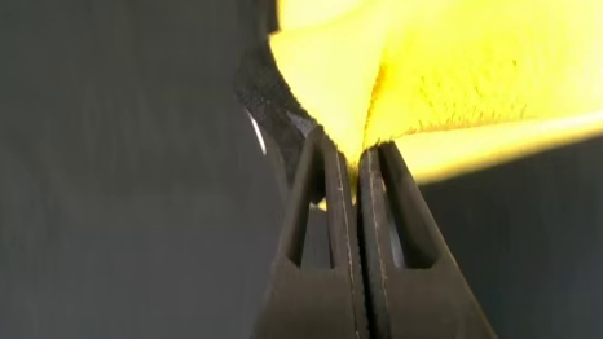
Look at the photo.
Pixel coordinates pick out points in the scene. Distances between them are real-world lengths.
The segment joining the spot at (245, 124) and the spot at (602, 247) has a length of 0.205 m.
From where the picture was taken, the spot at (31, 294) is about 0.247 m away.
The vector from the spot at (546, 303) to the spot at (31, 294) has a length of 0.297 m.
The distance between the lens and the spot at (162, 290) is 0.243 m.
